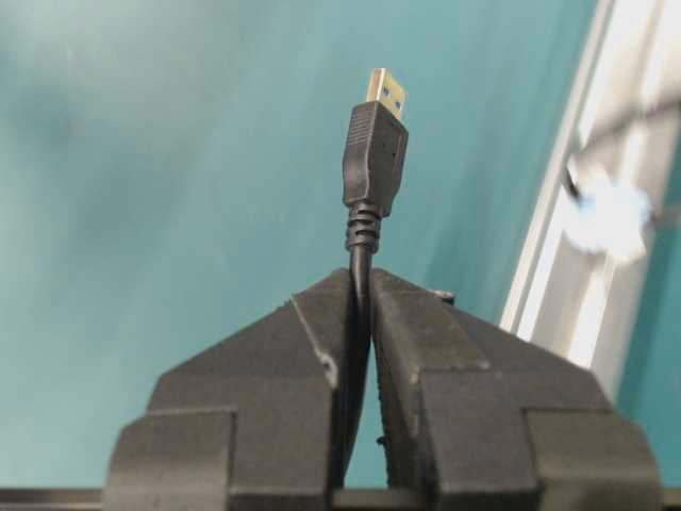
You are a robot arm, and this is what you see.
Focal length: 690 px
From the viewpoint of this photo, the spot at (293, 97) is 23.6 cm away.
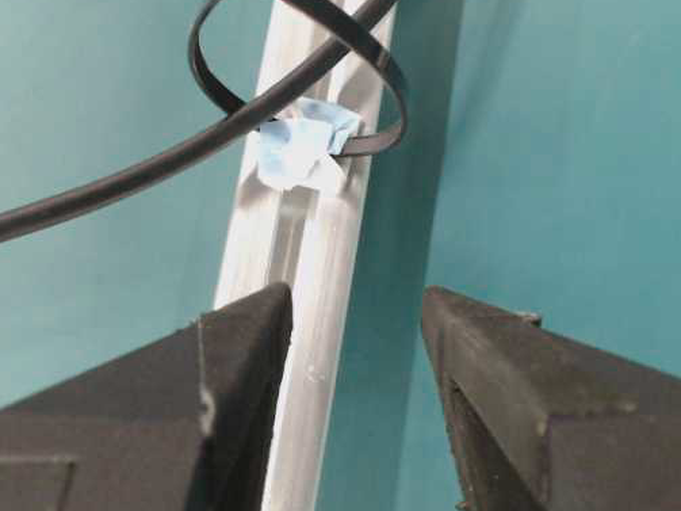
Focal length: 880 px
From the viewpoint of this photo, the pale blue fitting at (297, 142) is 19.6 cm away.
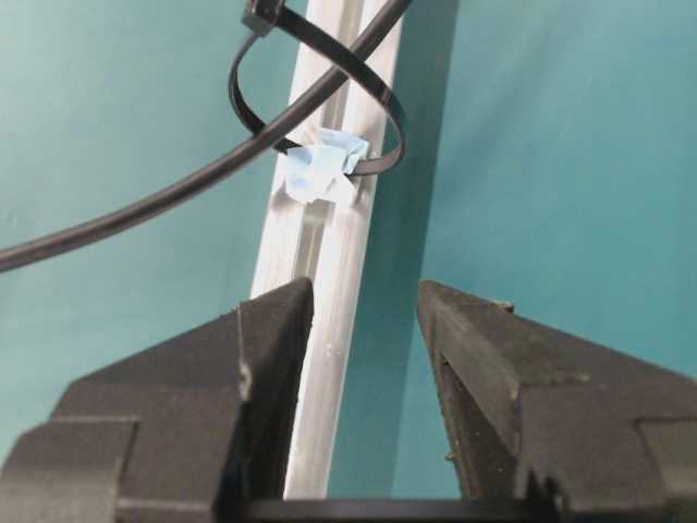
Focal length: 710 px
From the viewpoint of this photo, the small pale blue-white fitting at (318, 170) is 19.7 cm away.
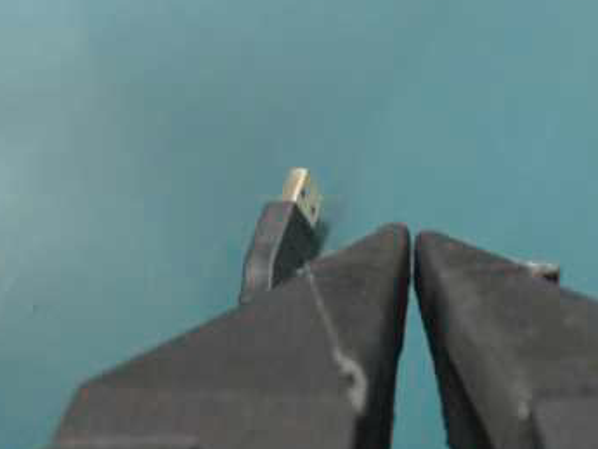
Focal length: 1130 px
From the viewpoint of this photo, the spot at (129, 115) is 29.3 cm away.
